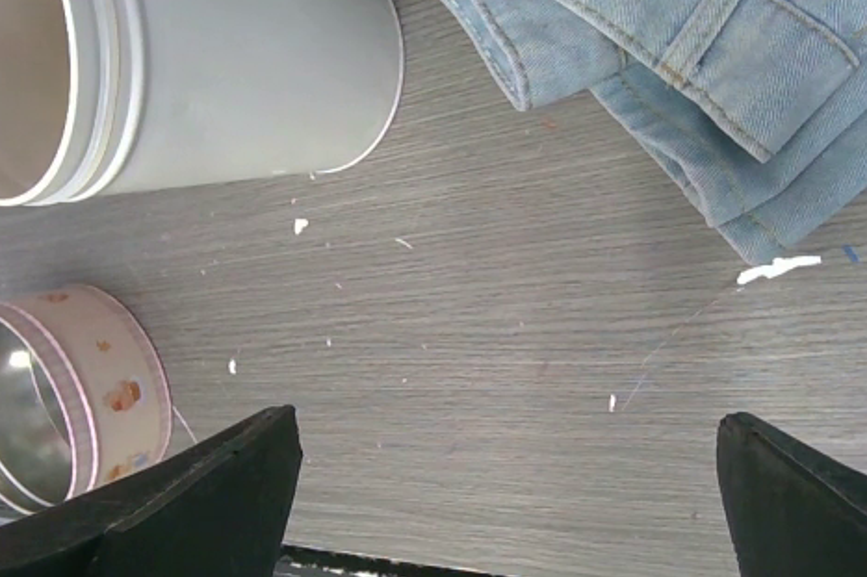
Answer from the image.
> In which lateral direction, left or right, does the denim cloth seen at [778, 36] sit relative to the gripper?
Hmm, right.
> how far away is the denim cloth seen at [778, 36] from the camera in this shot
The denim cloth seen at [778, 36] sits about 22.7 cm away.
